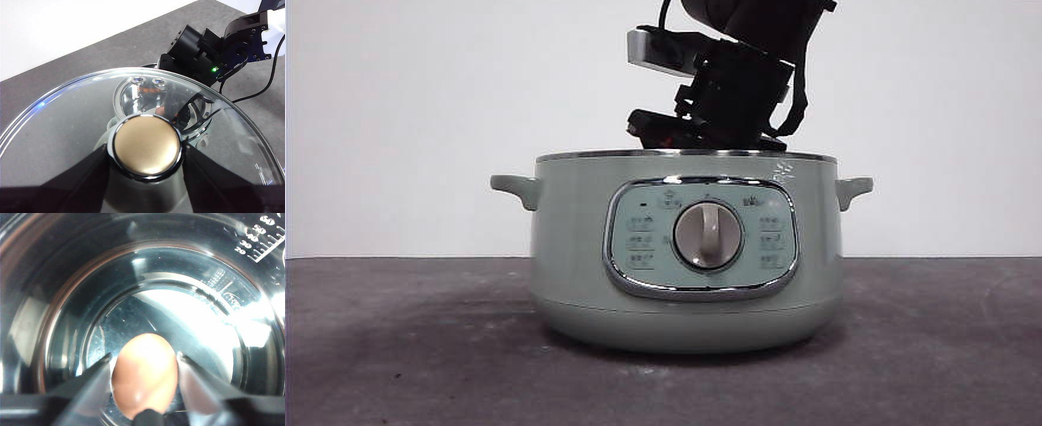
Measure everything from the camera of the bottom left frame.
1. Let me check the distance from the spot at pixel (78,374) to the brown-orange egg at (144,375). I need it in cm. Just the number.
8.8
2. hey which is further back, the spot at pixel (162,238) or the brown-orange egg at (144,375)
spot at pixel (162,238)
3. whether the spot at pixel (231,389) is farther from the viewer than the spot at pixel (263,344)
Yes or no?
No
